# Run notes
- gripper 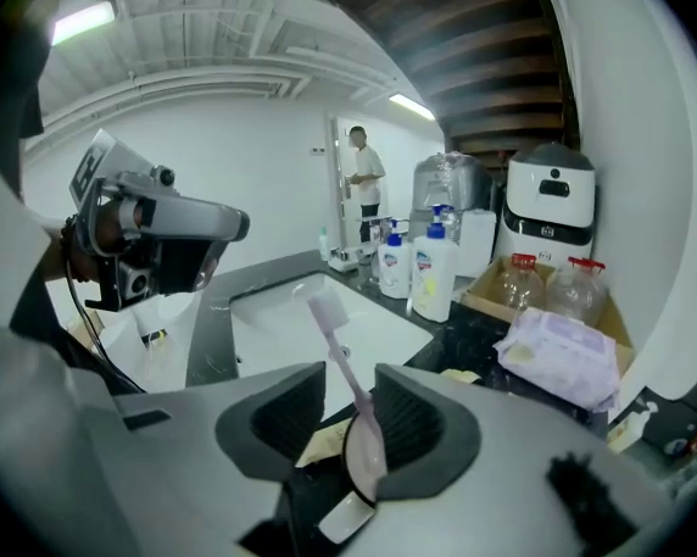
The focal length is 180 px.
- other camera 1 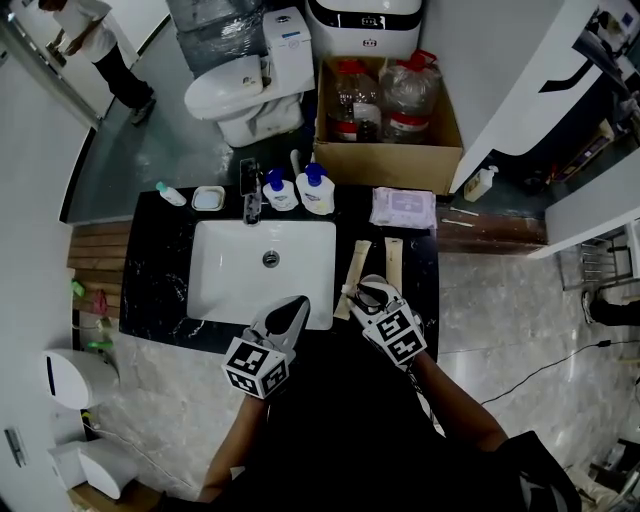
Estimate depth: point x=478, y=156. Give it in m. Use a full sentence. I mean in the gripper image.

The estimated depth of point x=478, y=156 from the camera is 1.54 metres.

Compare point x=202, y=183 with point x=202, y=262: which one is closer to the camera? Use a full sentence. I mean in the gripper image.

Of point x=202, y=183 and point x=202, y=262, the one in front from the camera's view is point x=202, y=262.

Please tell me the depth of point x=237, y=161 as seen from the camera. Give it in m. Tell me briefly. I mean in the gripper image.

The depth of point x=237, y=161 is 1.68 metres.

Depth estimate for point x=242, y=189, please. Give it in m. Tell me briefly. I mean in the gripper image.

The camera is separated from point x=242, y=189 by 1.82 metres.

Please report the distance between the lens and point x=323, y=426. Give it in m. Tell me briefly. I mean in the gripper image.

The photo places point x=323, y=426 at a depth of 0.17 metres.

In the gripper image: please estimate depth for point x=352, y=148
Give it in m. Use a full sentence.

From where the picture was taken, point x=352, y=148 is about 2.34 metres away.

